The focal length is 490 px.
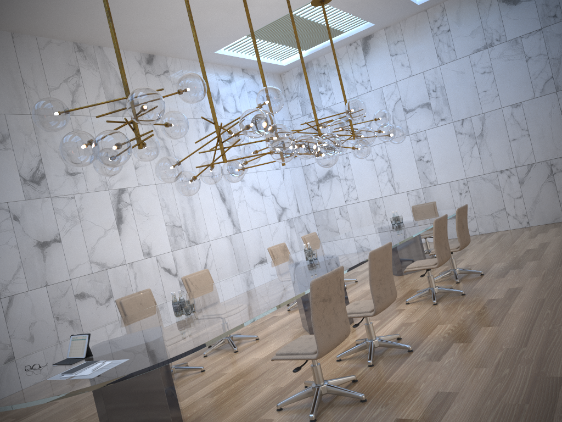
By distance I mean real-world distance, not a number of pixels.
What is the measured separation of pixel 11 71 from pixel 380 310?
6.25m

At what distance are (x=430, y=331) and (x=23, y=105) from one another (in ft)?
20.8

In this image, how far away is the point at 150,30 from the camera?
8.26 metres

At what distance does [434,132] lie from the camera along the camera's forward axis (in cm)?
1080

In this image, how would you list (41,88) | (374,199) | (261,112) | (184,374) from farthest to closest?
(374,199) → (41,88) → (184,374) → (261,112)

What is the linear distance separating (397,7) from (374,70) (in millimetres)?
1657

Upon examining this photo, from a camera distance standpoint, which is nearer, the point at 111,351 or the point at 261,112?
the point at 111,351

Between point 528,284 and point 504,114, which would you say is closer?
point 528,284

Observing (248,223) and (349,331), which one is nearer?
(349,331)

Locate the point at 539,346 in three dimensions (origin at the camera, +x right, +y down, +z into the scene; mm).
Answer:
(2048, 1077, 3860)

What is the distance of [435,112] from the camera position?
422 inches

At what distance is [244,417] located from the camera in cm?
385

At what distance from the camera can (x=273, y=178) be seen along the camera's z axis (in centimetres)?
1174

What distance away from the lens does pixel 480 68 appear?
33.1ft

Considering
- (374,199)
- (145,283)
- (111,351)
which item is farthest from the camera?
(374,199)

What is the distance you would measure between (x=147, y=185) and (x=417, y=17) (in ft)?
22.5

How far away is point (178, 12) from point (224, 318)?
19.4 ft

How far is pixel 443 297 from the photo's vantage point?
6.05 m

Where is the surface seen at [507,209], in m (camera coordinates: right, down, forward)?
(4.74, -0.03, 10.16)

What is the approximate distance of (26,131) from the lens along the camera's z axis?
7085 mm

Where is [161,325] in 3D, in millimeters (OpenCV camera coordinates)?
(-996, 946, 4043)

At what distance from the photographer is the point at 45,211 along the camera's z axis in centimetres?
708

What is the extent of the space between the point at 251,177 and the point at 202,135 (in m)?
1.59
